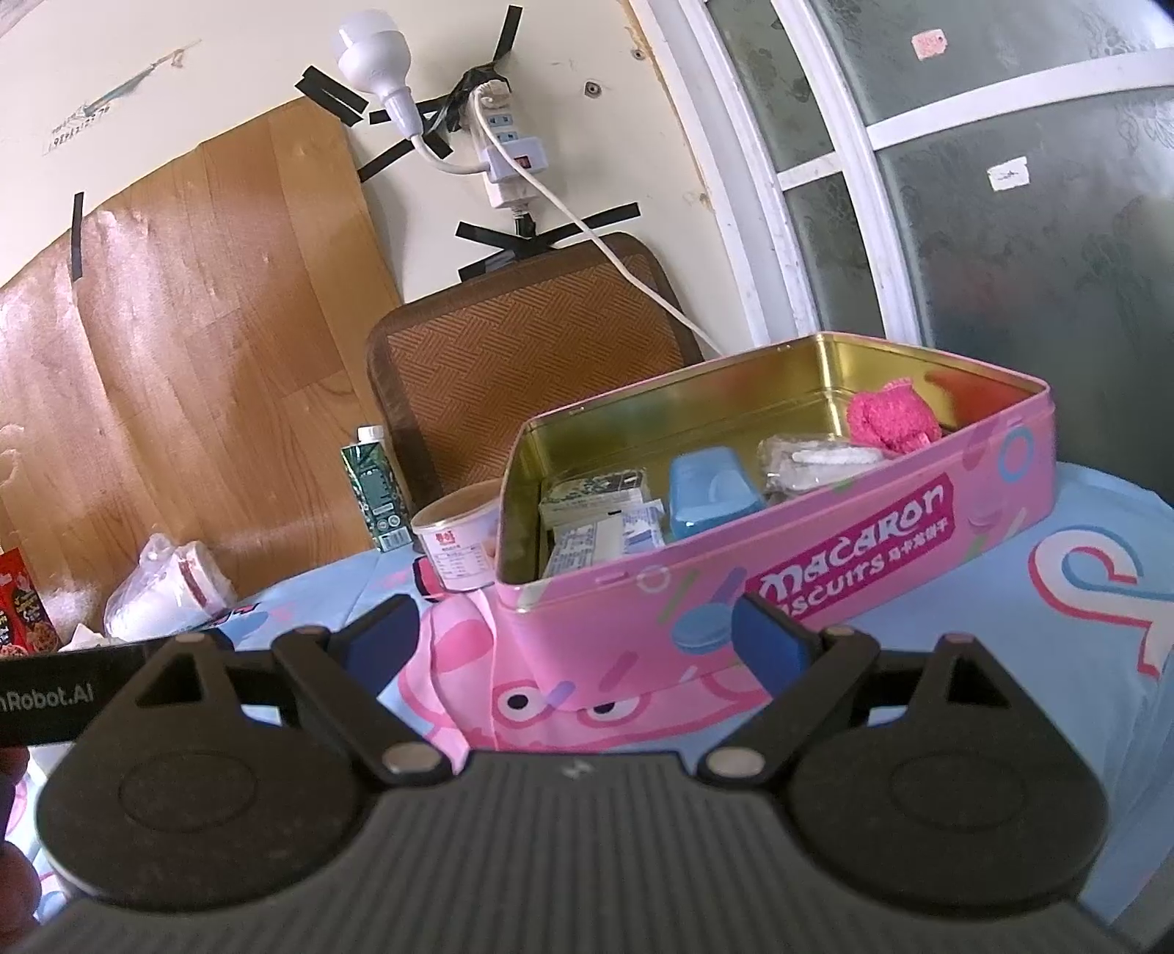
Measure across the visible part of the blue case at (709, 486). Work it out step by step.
True span ≈ 4.8 cm
Endpoints: (668, 502), (746, 473)
Span in pixels = √((746 − 668)² + (502 − 473)²) = 83 px
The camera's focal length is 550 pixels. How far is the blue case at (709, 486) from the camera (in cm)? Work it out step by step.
Distance = focal length × true span ÷ span in pixels = 550 × 4.8 ÷ 83 = 31.8 cm
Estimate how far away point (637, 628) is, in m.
0.21
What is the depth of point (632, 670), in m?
0.22
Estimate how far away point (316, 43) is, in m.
0.48
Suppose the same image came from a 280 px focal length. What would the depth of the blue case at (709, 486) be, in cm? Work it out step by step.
Distance = focal length × true span ÷ span in pixels = 280 × 4.8 ÷ 83 = 16.2 cm
